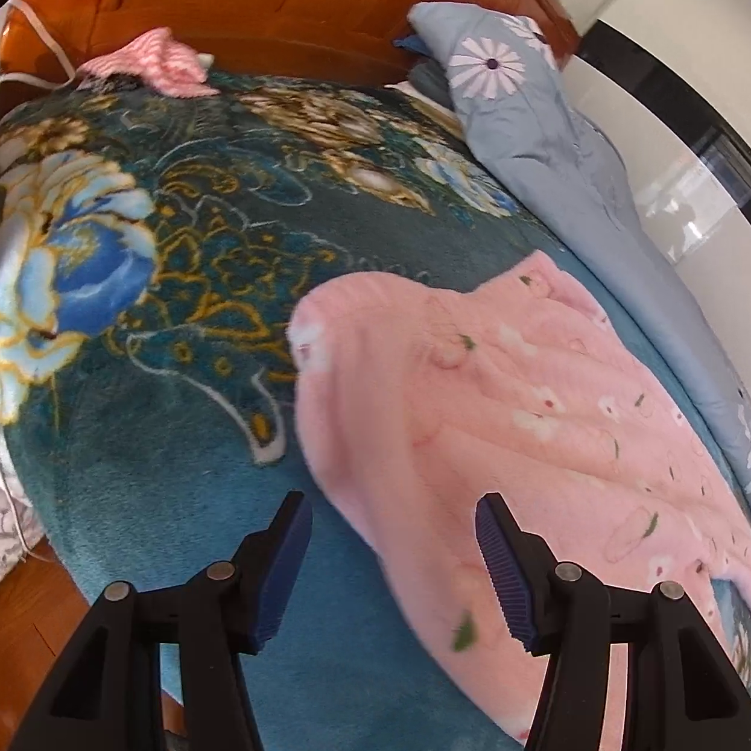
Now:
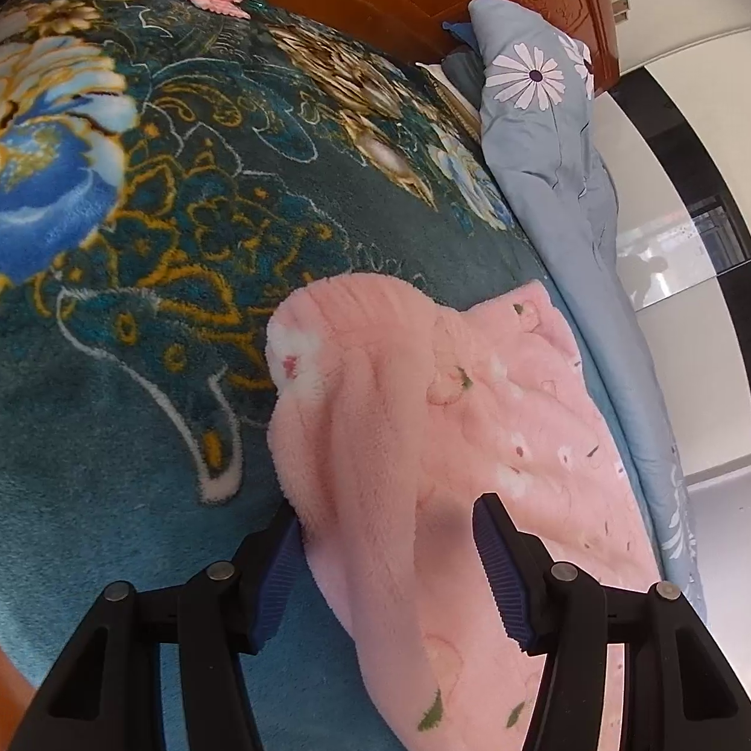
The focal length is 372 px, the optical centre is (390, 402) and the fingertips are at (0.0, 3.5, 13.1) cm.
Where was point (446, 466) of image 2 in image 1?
[464, 417]
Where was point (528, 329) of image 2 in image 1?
[540, 296]
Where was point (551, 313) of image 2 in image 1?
[560, 278]
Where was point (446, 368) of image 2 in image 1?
[445, 336]
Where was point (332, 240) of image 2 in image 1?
[336, 260]
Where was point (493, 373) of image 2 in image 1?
[503, 337]
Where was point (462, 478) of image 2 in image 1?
[483, 425]
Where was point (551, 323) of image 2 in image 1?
[563, 287]
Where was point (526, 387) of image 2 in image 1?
[546, 346]
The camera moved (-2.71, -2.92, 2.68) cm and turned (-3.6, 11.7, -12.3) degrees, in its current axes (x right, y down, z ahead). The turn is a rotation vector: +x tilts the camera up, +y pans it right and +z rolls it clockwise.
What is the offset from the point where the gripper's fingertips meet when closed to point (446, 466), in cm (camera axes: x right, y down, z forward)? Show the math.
In image 1: (464, 417)
Lens distortion: small
Without the rotation = (464, 417) rotated by (3.6, -11.7, 12.3) degrees = (385, 401)
Parallax in y = 401 - 466 = -65 px
Pixels from centre = 401 - 402 = -1 px
Depth = (focal length · move down - pixels from centre · move ahead) / parallax = (372 · (-2.92) - (-1) · 2.68) / (-65) = (-1086.24 - (-2.68)) / (-65) = -1083.56 / (-65) = 16.7 cm
Right of the camera = (x - centre x) · depth / focal length = (446 - 390) · 16.7 / 372 = 2.5 cm
Down from the camera = (y - centre y) · depth / focal length = (466 - 402) · 16.7 / 372 = 2.9 cm
From the fingertips = (right, down, depth) - fingertips = (2.5, 2.9, 16.7) - (0.0, 3.5, 13.1) = (2.5, -0.6, 3.6) cm
Between the fingers? no
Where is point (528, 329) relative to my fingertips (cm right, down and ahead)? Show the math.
In image 1: (540, 296)
Lens distortion: too large to triangulate
Estimated depth ≈ 28.7 cm
Right of the camera ≈ 11.4 cm
Down from the camera ≈ -6.0 cm
From the fingertips = (right, down, depth) - fingertips = (11.4, -6.0, 28.7) - (0.0, 3.5, 13.1) = (11.4, -9.5, 15.6) cm
Between the fingers? no
